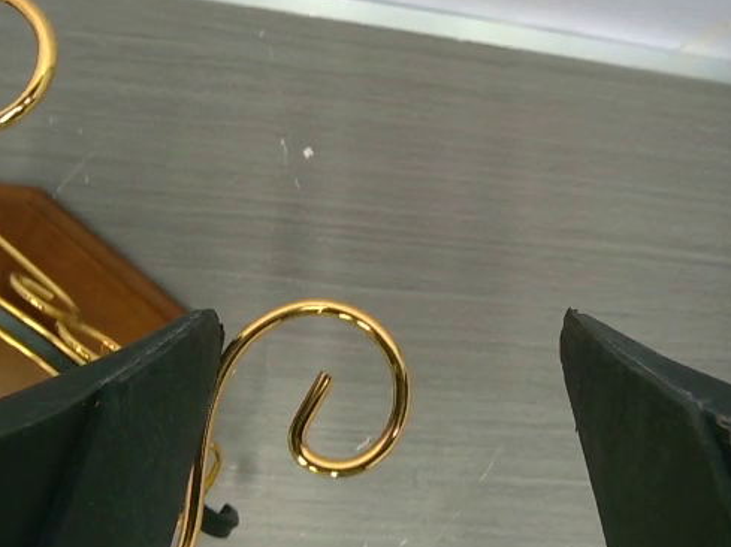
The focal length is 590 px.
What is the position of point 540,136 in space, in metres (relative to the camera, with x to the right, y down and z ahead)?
(0.134, -0.105, 0.440)

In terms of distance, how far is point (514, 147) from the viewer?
438mm

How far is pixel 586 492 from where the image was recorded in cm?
42.1

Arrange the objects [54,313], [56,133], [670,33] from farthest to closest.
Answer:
[670,33], [56,133], [54,313]

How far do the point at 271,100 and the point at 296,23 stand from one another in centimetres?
6.4

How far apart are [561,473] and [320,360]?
192 millimetres

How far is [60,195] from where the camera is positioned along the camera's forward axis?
1.346 ft

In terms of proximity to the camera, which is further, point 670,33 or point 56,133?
point 670,33

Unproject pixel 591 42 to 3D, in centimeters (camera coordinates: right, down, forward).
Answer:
(18.1, -18.5, 45.3)

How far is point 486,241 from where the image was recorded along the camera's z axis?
43.0 centimetres

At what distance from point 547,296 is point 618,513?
33.3 centimetres

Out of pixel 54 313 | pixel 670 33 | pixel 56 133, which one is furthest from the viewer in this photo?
pixel 670 33

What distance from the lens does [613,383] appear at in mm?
112

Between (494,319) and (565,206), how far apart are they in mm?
103

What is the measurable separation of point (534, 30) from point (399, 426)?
32.0cm

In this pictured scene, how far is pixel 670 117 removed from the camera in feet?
1.48

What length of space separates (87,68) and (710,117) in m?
0.48

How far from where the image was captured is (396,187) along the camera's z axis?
1.406ft

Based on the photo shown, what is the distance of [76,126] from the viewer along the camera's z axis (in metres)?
0.41

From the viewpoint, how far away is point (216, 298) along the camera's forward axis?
1.354ft

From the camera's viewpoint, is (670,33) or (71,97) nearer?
(71,97)

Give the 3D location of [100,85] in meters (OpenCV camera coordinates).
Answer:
(-0.187, -0.133, 0.419)

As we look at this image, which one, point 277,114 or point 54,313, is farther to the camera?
point 277,114
